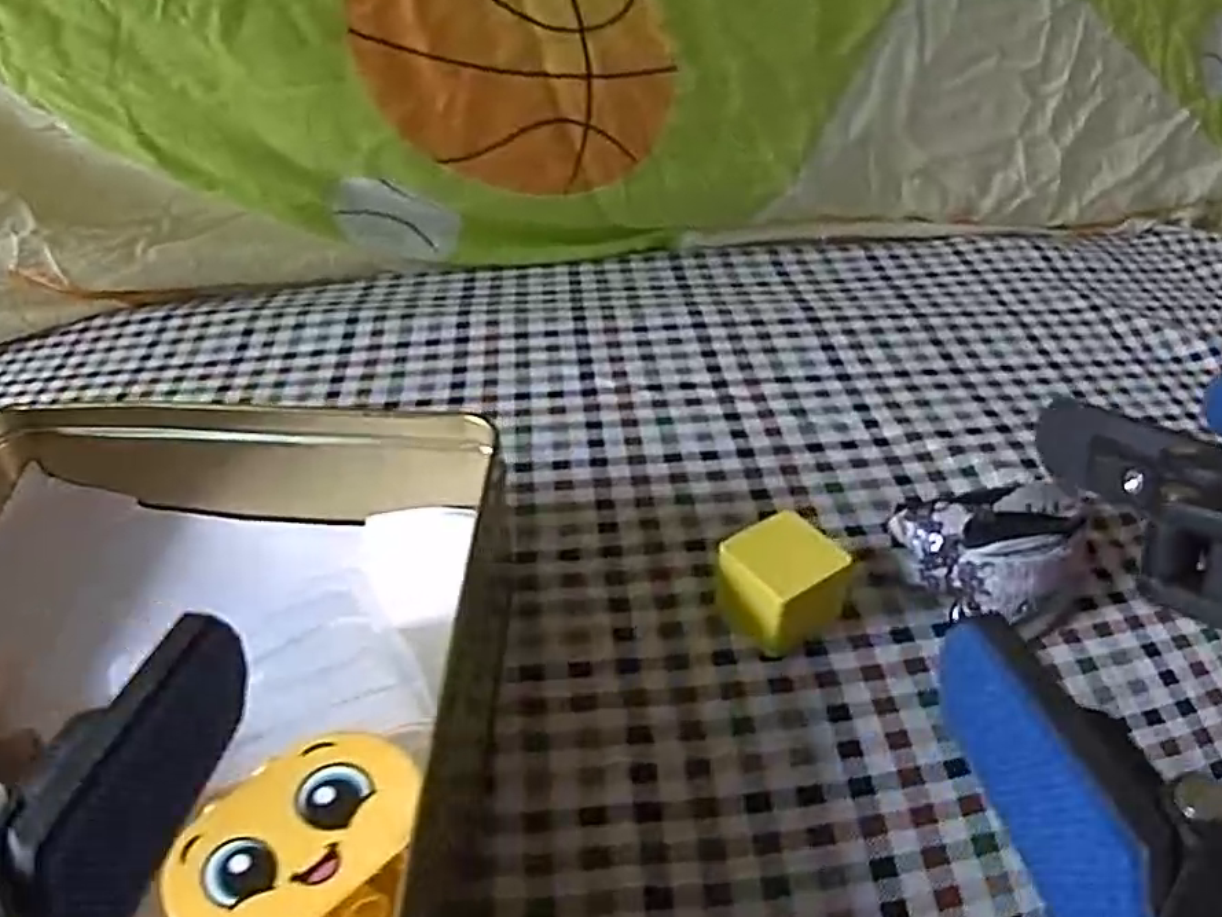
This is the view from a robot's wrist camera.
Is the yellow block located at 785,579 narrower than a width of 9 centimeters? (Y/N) Y
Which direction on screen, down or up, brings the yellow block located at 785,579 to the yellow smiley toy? down
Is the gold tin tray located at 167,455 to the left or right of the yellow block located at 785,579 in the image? left
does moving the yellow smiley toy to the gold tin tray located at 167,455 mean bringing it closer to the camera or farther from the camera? farther
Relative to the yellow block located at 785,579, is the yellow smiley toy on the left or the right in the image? left
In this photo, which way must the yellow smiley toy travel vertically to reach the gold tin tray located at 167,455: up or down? up
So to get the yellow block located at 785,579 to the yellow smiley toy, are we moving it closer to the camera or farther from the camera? closer
